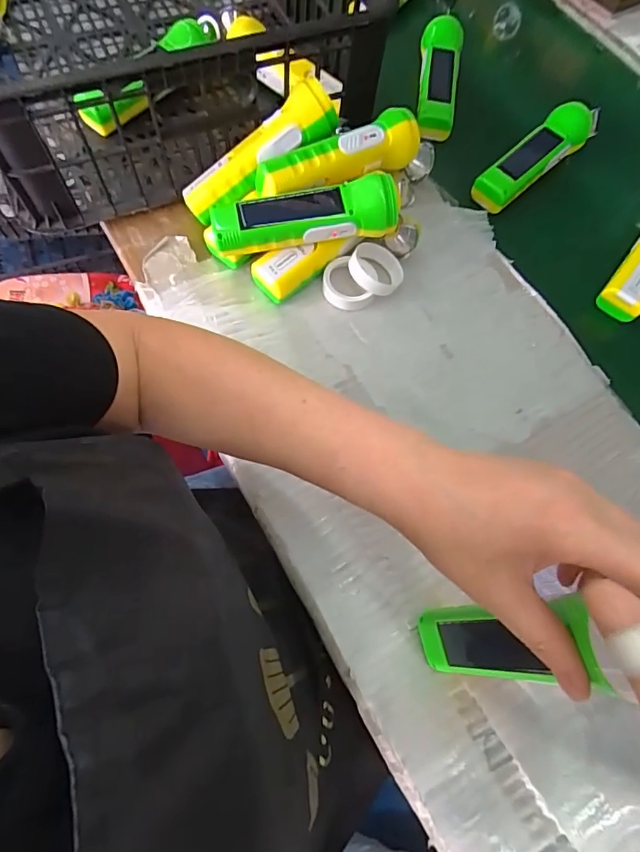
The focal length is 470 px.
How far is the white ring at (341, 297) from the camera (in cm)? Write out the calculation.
Edge pixels: (329, 263), (357, 310)
True span ≈ 5.3 cm
Apparent span = √((357 − 329)² + (310 − 263)²) = 55 px
Distance from the camera = focal length × true span ÷ apparent span = 470 × 5.3 ÷ 55 = 45.3 cm
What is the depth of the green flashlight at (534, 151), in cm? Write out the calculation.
Edge pixels: (482, 209), (596, 109)
True span ≈ 15.9 cm
Apparent span = √((596 − 482)² + (209 − 109)²) = 152 px
Distance from the camera = focal length × true span ÷ apparent span = 470 × 15.9 ÷ 152 = 49.2 cm
